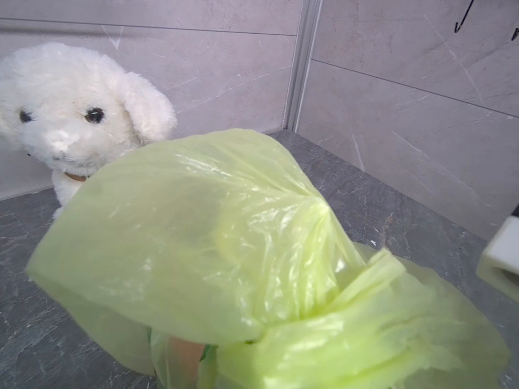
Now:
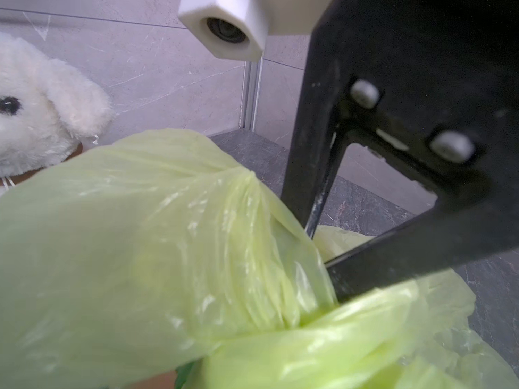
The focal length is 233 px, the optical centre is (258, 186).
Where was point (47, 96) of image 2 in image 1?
[125, 107]
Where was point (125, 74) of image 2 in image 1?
[181, 77]
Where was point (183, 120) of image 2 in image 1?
[230, 120]
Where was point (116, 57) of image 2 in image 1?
[174, 62]
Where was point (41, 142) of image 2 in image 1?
[117, 147]
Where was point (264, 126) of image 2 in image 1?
[308, 127]
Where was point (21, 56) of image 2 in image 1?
[105, 71]
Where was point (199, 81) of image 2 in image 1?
[246, 83]
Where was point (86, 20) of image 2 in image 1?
[152, 29]
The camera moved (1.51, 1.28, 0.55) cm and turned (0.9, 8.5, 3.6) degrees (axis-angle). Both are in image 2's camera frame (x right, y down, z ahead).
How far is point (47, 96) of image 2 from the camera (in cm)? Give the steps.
Same point in image 1: (125, 107)
Lens distortion: small, but non-square pixels can throw off triangulation
Depth by eye ≈ 19.7 cm
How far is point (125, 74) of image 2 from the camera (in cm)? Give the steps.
Same point in image 1: (181, 77)
Lens distortion: small, but non-square pixels can throw off triangulation
Depth by eye ≈ 44.9 cm
